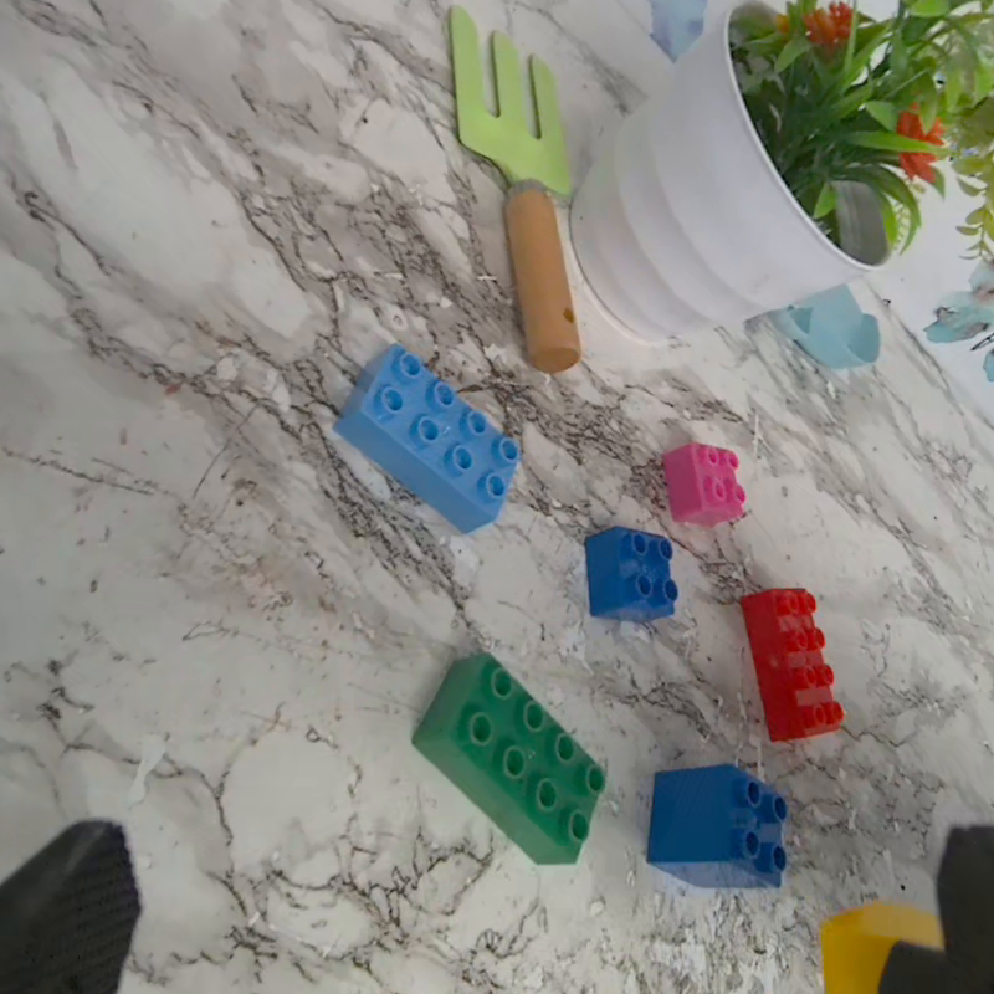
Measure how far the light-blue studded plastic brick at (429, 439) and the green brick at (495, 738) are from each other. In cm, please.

Just about 9.4cm.

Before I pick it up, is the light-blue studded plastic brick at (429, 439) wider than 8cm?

Nope

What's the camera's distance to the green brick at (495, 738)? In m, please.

0.267m from the camera.

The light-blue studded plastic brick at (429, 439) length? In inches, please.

About 2.6in, I think.

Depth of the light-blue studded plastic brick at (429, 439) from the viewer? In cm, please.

Around 28.9cm.

